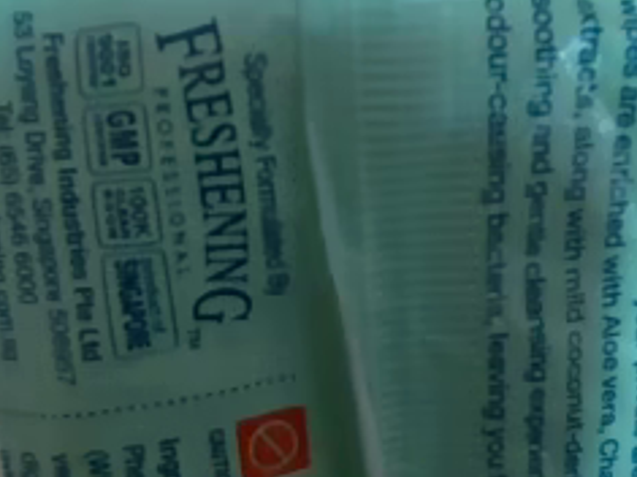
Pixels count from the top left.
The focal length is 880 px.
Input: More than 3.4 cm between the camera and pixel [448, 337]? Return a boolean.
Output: true
